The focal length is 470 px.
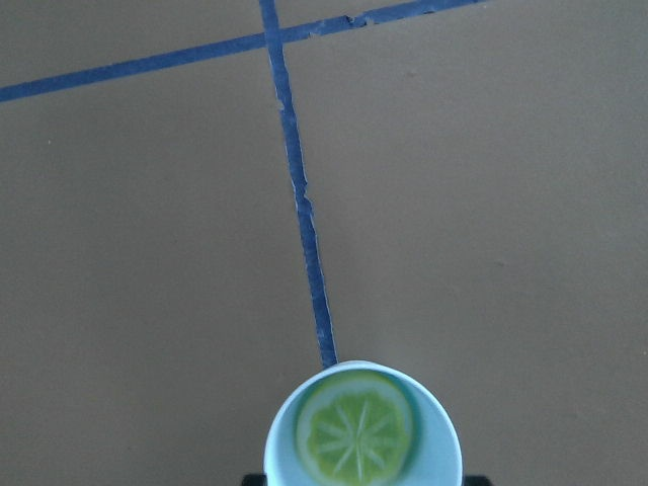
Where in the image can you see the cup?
(440,446)

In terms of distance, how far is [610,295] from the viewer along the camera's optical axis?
0.874 ft

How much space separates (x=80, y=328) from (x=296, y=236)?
0.14 metres

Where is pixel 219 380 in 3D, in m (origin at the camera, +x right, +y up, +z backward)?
(-0.062, -0.081, -0.274)

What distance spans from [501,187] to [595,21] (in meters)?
0.12

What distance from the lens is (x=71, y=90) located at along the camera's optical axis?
0.30 m

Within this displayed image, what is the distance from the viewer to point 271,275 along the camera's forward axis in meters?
0.28

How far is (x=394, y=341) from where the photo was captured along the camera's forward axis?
27.0 cm

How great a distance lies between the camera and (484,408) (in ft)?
0.87

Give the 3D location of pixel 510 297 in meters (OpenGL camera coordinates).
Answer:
(0.107, -0.032, -0.270)

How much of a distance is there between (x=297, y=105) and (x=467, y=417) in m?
0.21

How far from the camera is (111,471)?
27.2 centimetres

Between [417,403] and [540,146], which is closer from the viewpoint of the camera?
[417,403]

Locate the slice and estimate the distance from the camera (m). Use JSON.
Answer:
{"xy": [354, 428], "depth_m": 0.255}

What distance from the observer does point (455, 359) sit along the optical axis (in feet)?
0.88

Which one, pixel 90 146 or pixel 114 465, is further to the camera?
pixel 90 146

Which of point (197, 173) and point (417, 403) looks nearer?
point (417, 403)

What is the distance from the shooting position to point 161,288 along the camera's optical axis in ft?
0.92

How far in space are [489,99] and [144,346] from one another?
254 millimetres
